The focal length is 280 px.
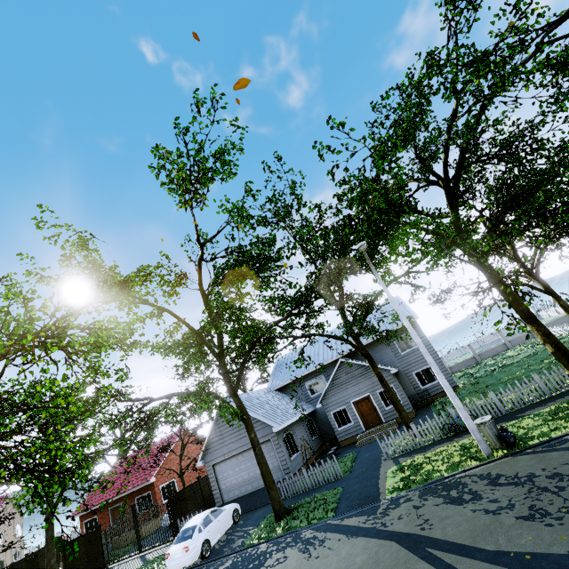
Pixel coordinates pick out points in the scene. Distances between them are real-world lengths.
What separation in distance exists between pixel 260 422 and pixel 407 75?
1970 cm

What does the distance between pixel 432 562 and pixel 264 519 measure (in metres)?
10.6

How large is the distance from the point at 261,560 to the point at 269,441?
335 inches

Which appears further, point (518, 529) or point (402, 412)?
point (402, 412)

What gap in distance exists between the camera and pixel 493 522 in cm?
690

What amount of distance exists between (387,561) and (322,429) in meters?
19.0

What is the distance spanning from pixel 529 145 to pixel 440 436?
13579 millimetres

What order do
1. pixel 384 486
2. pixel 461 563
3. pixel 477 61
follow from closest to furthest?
1. pixel 461 563
2. pixel 477 61
3. pixel 384 486

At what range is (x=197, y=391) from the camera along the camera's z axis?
12.3 metres

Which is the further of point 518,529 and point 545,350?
point 545,350

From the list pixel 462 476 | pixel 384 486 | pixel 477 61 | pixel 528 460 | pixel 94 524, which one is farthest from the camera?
pixel 94 524

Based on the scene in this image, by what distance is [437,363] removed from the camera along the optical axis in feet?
75.9

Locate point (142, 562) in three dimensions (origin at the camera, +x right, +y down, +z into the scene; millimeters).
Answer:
(-8427, 16510, 16906)

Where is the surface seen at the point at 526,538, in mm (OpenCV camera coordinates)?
(5109, 5353, 6000)

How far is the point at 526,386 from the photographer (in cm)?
1317

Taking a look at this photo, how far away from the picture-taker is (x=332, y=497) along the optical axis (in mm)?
13164

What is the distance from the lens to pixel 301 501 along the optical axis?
1405 cm

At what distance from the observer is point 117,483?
92.0 feet

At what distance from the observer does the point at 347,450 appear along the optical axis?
20078 mm

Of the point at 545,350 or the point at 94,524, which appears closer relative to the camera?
the point at 545,350

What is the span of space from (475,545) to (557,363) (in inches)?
628

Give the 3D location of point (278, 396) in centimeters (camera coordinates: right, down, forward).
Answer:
(-53, 1016, 2591)

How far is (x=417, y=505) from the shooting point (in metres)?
9.27
